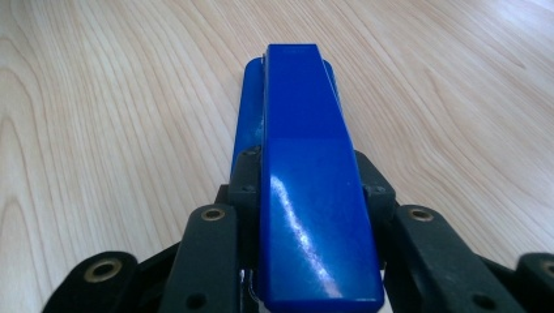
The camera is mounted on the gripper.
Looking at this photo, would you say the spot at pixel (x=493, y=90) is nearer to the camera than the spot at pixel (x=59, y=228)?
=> no
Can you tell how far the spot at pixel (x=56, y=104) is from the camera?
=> about 6.0 in
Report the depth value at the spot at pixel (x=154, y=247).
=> about 4.6 in
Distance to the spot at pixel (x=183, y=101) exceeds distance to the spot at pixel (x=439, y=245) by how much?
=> about 3.8 in
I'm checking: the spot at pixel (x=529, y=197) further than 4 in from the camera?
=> yes
